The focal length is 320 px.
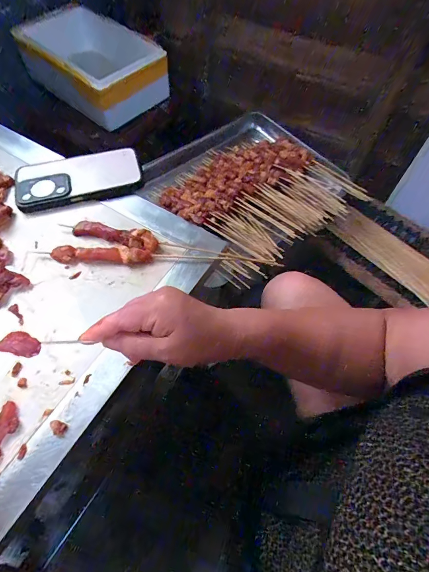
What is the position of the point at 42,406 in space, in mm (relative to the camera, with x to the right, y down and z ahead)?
(-166, 117, 307)

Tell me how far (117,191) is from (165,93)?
0.52m

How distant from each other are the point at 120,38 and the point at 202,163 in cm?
57.0

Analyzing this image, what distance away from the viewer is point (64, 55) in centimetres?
107.0

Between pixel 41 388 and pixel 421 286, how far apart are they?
732 mm

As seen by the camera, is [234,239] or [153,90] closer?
[234,239]

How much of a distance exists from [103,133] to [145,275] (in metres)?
0.58

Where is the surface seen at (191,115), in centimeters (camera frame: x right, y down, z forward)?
(-6.3, -45.9, 85.7)

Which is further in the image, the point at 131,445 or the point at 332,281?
the point at 332,281

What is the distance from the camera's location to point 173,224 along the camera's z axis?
1.372 feet

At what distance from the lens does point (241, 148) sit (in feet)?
2.43

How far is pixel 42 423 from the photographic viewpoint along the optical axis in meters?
0.30

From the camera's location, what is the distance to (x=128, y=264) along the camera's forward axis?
0.38m

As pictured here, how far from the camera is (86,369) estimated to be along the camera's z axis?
0.32 metres

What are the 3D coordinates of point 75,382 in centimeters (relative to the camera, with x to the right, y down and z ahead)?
(-13.9, 9.7, 31.9)

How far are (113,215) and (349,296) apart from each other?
0.51 m

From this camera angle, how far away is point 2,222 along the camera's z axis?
40.8cm

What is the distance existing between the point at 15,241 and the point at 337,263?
0.61m

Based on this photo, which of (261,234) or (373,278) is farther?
(373,278)

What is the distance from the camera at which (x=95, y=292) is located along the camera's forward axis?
37.1 centimetres

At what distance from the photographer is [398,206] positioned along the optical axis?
795mm

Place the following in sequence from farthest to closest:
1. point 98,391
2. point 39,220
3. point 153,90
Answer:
point 153,90, point 39,220, point 98,391

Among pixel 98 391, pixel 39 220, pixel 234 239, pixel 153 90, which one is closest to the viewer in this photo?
pixel 98 391
